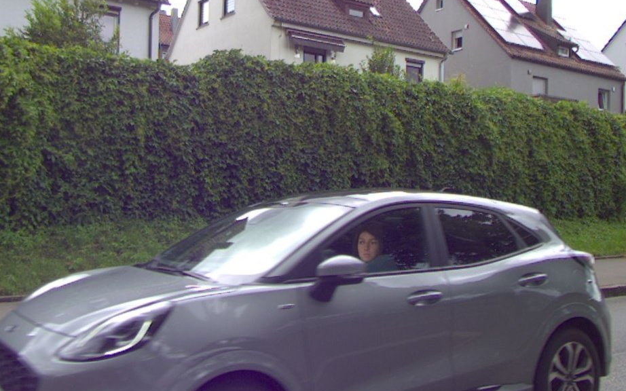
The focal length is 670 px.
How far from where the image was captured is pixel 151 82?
38.1 feet

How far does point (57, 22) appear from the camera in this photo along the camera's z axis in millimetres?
18600

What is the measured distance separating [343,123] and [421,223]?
9941mm

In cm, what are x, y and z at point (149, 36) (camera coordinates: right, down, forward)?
(-593, -552, 2346)

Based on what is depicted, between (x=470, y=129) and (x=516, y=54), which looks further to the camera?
(x=516, y=54)

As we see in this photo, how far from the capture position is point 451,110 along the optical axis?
53.0 feet

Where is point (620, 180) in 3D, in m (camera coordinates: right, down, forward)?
(8.33, -0.42, 19.92)

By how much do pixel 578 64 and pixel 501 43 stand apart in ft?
19.9

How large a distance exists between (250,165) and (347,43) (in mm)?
17775

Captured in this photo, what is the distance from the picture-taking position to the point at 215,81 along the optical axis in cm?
1243

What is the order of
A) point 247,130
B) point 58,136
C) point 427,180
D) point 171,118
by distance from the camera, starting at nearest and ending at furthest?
point 58,136 < point 171,118 < point 247,130 < point 427,180

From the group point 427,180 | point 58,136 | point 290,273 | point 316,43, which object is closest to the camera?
point 290,273

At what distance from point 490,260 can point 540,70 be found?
35.8 metres

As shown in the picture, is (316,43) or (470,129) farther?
(316,43)

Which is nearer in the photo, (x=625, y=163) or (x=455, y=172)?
(x=455, y=172)

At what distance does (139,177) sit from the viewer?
11433mm

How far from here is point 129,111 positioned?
36.8 feet

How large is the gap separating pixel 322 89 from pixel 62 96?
5494 millimetres

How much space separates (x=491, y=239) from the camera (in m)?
4.45

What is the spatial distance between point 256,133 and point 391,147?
3491mm

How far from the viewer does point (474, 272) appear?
424cm

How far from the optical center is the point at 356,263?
3.67 meters

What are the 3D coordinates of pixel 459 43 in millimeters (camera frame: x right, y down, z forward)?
(7868, -8071, 38205)
